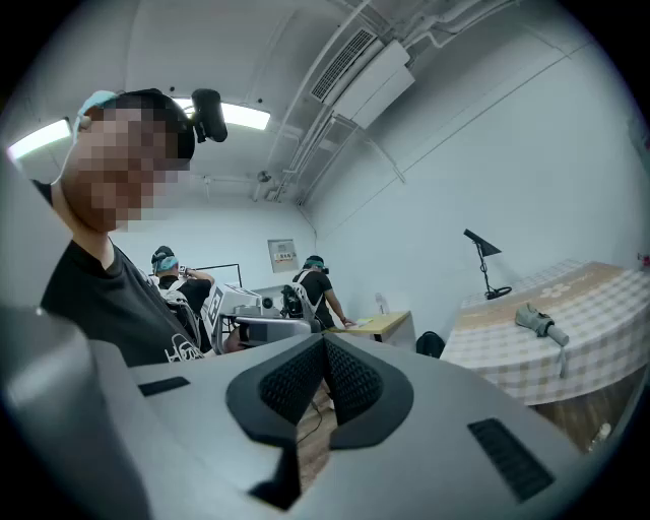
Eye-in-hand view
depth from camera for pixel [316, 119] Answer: 1547 millimetres
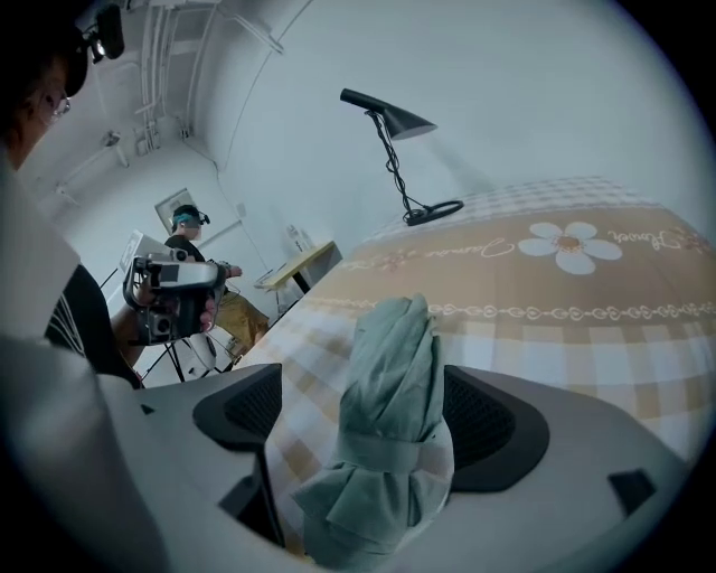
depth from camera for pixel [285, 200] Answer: 1336 millimetres
